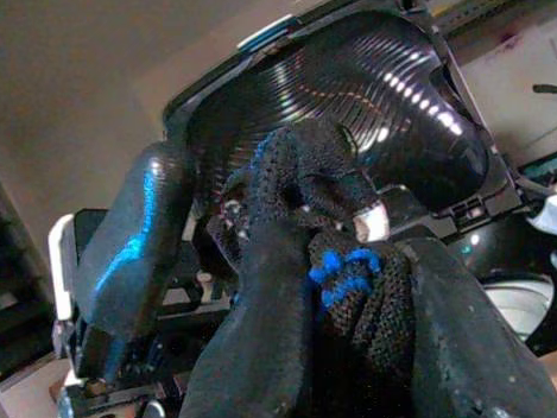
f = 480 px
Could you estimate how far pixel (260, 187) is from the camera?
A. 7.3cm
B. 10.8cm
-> B. 10.8cm
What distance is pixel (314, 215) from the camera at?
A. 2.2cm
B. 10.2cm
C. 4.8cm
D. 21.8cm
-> B. 10.2cm
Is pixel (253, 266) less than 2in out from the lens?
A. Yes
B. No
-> B. No
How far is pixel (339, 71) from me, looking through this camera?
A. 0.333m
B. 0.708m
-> B. 0.708m
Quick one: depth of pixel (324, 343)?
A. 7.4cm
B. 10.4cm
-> A. 7.4cm
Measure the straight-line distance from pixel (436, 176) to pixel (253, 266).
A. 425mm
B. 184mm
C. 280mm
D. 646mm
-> D. 646mm
